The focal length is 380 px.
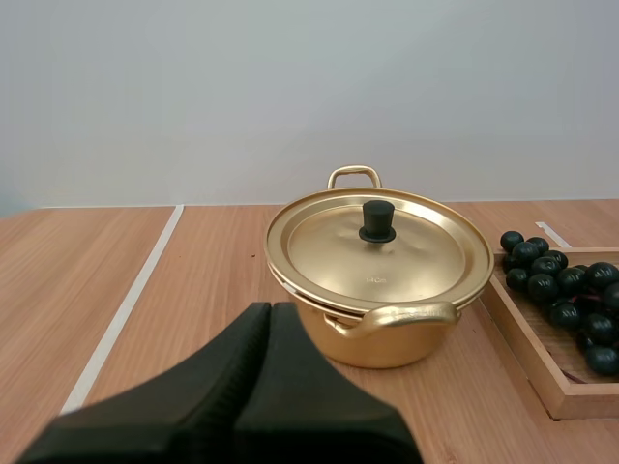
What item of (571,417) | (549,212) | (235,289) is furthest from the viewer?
(549,212)

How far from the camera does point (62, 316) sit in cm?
31.9

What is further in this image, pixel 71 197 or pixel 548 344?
pixel 71 197

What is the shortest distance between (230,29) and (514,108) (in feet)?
1.100

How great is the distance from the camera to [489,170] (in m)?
0.486

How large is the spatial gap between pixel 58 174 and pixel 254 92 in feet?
0.889

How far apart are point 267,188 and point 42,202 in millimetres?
295

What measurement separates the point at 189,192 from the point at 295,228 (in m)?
0.235

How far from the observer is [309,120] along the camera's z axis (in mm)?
442

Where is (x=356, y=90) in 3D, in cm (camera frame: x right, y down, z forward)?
(4.5, -16.0, 42.6)

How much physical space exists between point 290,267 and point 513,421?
6.95 inches

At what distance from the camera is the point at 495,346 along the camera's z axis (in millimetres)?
293

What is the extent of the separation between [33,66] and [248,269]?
319mm

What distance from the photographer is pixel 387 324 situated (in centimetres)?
20.8

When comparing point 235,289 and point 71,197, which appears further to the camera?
point 71,197

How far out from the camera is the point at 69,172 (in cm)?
46.6

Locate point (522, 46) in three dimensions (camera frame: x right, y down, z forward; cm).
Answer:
(22.6, -20.2, 40.8)

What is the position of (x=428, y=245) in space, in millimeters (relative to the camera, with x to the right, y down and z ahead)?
(84, 11, 283)

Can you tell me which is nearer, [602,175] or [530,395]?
[530,395]

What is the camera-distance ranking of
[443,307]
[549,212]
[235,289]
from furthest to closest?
[549,212], [235,289], [443,307]

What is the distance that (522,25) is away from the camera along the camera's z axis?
39.7 cm

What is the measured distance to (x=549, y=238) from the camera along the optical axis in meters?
0.429

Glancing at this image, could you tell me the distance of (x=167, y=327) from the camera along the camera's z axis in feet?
1.018
